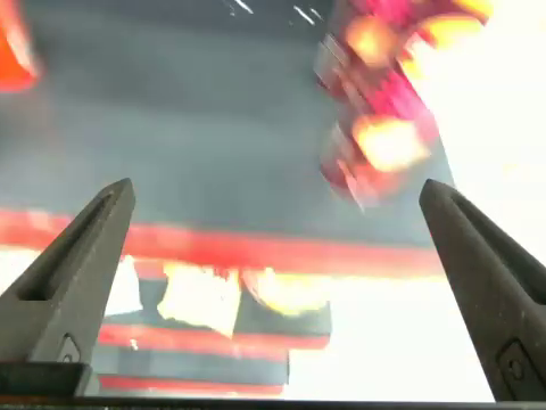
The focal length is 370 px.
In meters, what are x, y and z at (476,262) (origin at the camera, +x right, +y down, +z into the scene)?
(0.051, 0.015, 0.099)

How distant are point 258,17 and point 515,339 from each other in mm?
495

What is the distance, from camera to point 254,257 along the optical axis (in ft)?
1.16

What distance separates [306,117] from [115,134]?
0.21 meters

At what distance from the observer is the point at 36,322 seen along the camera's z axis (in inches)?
2.71

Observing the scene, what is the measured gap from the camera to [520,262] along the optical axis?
94 mm

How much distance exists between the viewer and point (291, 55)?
49.0 centimetres

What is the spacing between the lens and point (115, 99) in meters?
0.39

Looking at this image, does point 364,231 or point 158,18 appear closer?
point 364,231

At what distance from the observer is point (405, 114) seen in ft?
1.01

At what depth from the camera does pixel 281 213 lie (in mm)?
355

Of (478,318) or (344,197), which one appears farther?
(344,197)

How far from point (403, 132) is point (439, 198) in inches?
8.72

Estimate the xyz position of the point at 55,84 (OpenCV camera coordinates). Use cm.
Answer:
(-23.6, -13.0, 38.6)

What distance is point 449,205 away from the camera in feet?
0.38

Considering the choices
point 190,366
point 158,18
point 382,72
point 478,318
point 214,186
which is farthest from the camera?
point 190,366

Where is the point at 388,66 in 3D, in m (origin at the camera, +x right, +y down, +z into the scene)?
(0.083, -0.101, 0.280)

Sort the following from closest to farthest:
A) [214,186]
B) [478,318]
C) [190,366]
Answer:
[478,318] → [214,186] → [190,366]

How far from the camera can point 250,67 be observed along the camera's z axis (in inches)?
18.21

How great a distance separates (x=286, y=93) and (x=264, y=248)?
0.660ft

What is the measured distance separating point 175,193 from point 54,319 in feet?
0.92

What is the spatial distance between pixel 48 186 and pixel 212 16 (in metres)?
0.30
